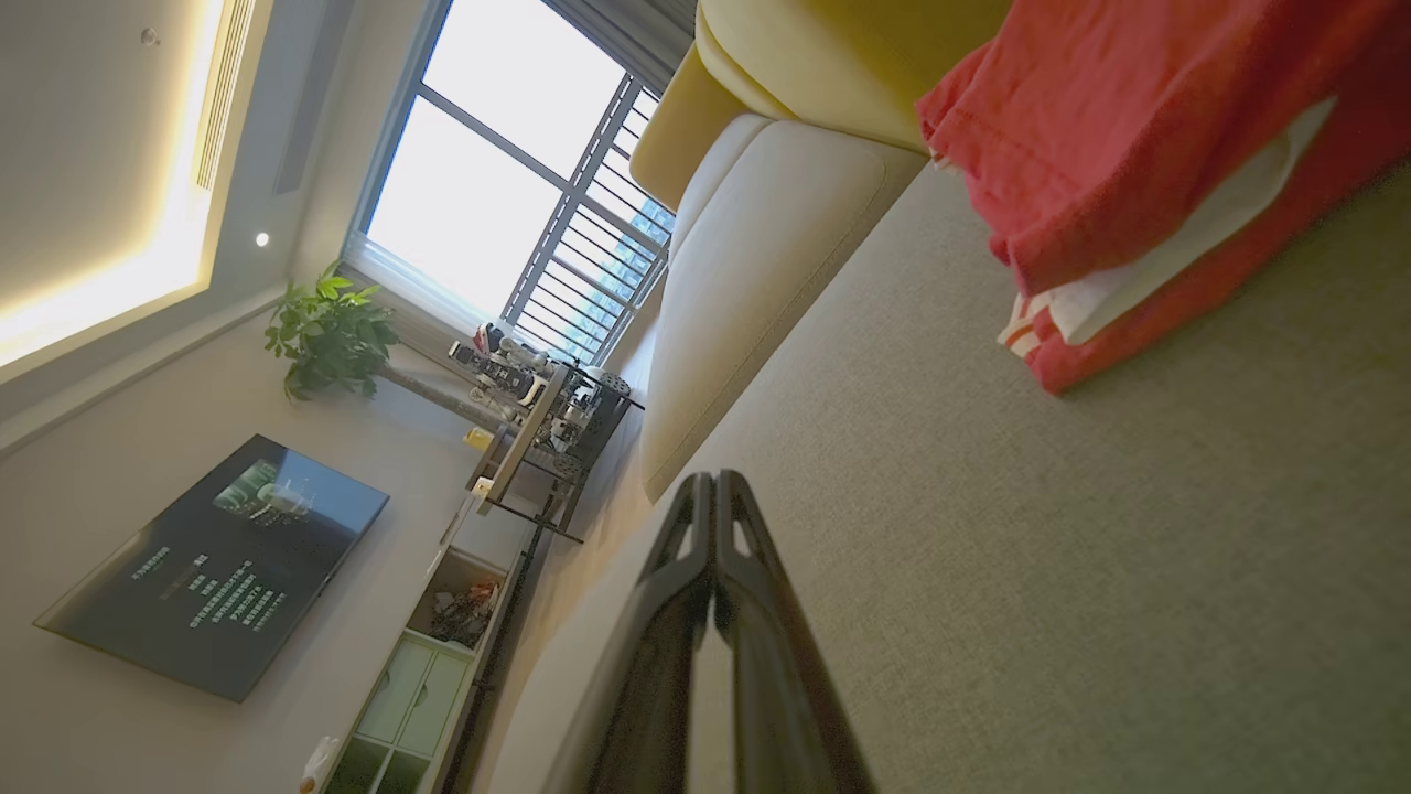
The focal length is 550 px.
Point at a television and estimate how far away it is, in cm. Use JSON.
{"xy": [222, 561], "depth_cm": 227.3}
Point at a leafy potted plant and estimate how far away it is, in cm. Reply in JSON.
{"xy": [331, 341], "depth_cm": 321.7}
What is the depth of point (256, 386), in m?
3.016
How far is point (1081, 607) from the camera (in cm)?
15.4
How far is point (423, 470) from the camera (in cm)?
331.1
